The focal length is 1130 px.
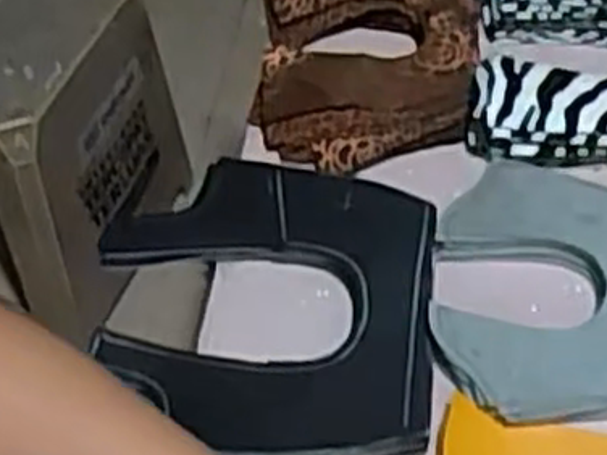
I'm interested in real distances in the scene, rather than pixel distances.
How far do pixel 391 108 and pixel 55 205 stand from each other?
0.592m

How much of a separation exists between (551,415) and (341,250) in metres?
0.143

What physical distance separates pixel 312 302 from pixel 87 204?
0.658m

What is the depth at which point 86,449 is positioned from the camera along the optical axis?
1.215 feet

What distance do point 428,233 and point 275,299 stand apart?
0.097 m

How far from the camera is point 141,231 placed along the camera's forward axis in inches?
25.40

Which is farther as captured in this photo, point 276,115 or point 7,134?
point 7,134

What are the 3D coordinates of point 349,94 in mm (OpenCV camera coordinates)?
(28, -81, 688)

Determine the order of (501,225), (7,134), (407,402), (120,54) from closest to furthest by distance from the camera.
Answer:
(407,402)
(501,225)
(7,134)
(120,54)

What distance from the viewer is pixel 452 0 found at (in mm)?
720

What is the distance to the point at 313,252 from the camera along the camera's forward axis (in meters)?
0.635

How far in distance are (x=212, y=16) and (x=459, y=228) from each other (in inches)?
46.15

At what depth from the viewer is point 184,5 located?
1744mm

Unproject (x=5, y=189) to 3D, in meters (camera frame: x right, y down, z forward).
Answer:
(-0.303, -0.039, 1.152)

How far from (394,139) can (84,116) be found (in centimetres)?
61.9

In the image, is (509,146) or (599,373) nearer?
(599,373)

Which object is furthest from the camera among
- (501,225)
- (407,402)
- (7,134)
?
(7,134)

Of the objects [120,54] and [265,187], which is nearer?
[265,187]

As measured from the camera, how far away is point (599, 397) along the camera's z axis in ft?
1.899

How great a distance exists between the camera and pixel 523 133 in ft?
2.171

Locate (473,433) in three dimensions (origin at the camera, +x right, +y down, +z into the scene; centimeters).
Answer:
(8.7, 10.6, 58.3)

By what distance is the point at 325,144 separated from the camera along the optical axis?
0.683m

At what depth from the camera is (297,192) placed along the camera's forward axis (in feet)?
2.139
